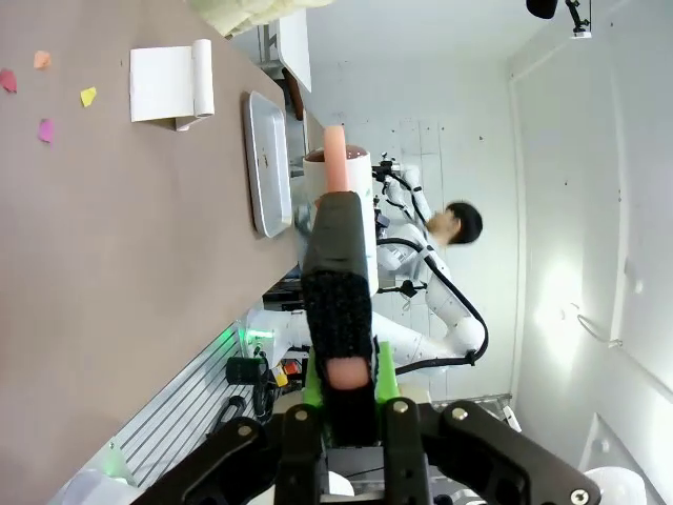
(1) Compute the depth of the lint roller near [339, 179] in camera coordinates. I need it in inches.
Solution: 6.2 in
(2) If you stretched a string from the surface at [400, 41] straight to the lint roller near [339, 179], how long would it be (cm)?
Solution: 383.3 cm
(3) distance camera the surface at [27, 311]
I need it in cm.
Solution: 25.0 cm
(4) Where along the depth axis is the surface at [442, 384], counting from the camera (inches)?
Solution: 174.2 in
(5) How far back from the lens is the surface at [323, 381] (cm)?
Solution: 11.1 cm
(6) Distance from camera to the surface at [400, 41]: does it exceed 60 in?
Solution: yes
